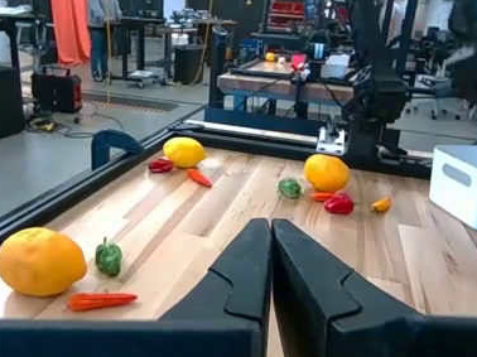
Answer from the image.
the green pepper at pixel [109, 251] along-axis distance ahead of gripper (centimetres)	24.9
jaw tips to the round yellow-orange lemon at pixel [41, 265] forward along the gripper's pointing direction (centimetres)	19.4
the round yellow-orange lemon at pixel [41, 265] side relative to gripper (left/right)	left
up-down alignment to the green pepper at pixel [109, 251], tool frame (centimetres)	15.6 down
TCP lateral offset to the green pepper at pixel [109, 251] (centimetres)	13.4 to the left
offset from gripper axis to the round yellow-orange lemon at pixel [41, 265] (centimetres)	17.4 to the left, 13.6 down
